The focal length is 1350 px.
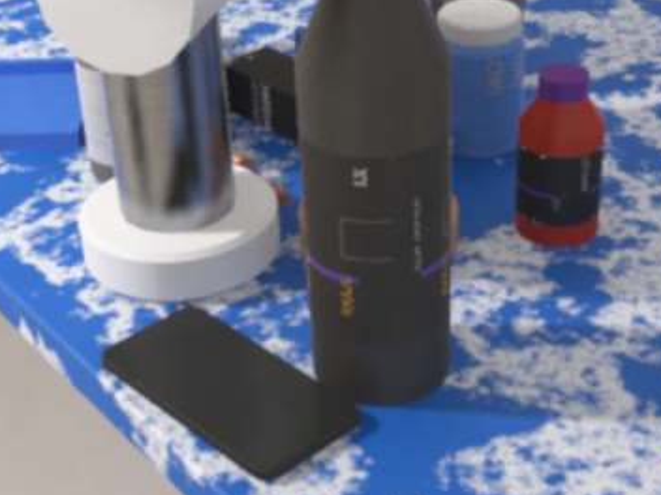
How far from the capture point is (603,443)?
0.685 metres

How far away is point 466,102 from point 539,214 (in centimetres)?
11.7

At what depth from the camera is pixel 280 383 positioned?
0.723 m

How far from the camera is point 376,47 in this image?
614mm

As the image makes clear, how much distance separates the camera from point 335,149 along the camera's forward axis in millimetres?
640

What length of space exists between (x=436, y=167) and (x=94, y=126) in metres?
0.338

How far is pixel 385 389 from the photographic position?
2.329 feet

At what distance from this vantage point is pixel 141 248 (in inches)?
31.28

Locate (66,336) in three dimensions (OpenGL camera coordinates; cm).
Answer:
(-15.4, -5.2, -78.2)

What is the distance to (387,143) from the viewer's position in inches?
24.92

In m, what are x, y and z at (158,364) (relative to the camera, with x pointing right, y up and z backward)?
(-0.095, -0.065, -0.742)

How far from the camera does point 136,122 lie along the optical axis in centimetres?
77.1

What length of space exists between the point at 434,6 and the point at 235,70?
0.506 ft

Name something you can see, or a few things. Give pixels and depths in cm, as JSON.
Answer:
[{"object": "jar", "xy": [483, 75], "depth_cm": 90.0}, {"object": "phone", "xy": [231, 392], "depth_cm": 71.8}, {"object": "bottle", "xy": [560, 160], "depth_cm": 80.9}]
